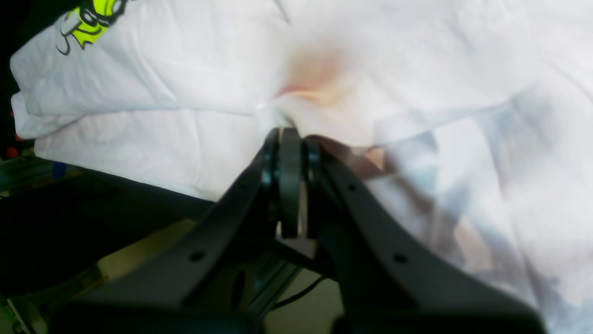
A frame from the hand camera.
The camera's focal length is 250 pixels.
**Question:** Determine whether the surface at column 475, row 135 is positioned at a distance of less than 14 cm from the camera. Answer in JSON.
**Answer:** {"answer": true}

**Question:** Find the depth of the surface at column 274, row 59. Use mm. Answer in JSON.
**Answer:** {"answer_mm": 124}

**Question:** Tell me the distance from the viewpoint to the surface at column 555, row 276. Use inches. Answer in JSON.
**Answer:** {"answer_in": 4.3}

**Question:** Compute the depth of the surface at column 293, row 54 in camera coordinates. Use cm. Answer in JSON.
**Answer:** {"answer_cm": 11.9}

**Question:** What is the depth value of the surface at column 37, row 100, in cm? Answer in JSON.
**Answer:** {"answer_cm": 30.9}

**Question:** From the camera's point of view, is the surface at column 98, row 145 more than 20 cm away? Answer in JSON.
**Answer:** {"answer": true}

